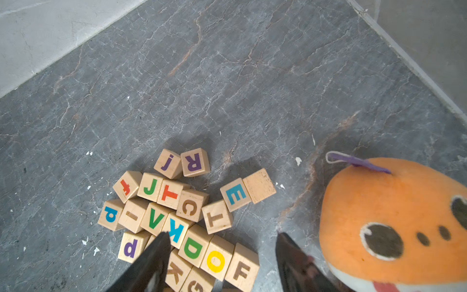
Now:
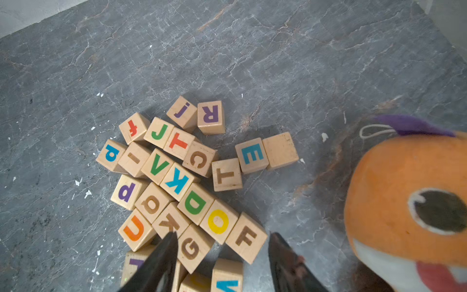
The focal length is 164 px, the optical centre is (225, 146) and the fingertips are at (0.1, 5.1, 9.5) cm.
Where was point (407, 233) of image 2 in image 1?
[362, 260]
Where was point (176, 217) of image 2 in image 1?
[178, 264]
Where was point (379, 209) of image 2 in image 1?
[341, 240]
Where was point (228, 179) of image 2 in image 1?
[218, 221]
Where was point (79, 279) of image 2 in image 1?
out of view
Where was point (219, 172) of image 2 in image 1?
[210, 215]
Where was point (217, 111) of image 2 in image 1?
[199, 159]
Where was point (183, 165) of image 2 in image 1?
[177, 214]
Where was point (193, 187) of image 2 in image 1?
[189, 234]
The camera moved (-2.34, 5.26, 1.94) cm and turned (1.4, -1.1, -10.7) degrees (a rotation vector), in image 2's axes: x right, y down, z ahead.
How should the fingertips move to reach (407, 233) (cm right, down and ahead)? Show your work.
Match in image 1: (362, 260)
Lens distortion: small
Without the rotation = (362, 260) rotated by (-1.4, 1.1, 10.7) degrees = (345, 293)
Disparity in x = 345 - 407 = -62 px
Pixels from centre = 345 - 225 = 120 px
Depth = (focal length · move right - pixels from centre · move ahead) / disparity = (164 · (-2.34) - 120 · 1.94) / (-62) = (-383.76 - 232.8) / (-62) = -616.56 / (-62) = 9.9 cm
Right of the camera ≈ 11.0 cm
Down from the camera ≈ 4.9 cm
Offset = (right, down, depth) - fingertips = (11.0, 4.9, 9.9) - (0.1, 5.1, 9.5) = (10.9, -0.2, 0.4) cm
Between the fingers? no
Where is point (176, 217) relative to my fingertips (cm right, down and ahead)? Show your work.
Match in image 1: (178, 264)
Lens distortion: small, but non-square pixels can throw off triangulation
Depth ≈ 17.0 cm
Right of the camera ≈ -5.1 cm
Down from the camera ≈ 6.9 cm
Offset = (right, down, depth) - fingertips = (-5.1, 6.9, 17.0) - (0.1, 5.1, 9.5) = (-5.2, 1.8, 7.5) cm
Between the fingers? no
